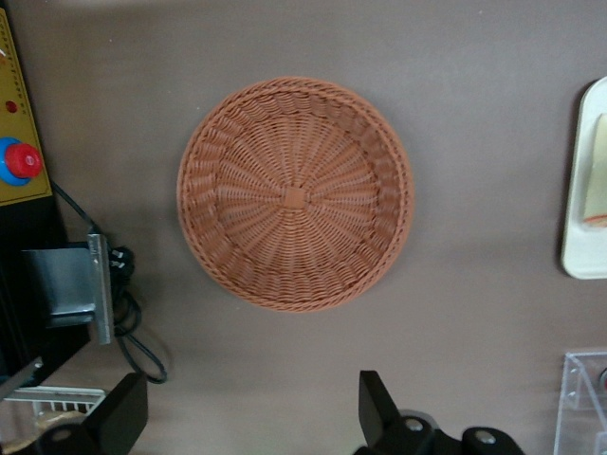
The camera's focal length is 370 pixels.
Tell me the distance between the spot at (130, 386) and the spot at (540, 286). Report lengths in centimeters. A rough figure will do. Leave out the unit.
56

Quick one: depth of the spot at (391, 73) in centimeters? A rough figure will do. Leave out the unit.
46

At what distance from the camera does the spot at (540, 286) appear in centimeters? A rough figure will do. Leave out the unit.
53

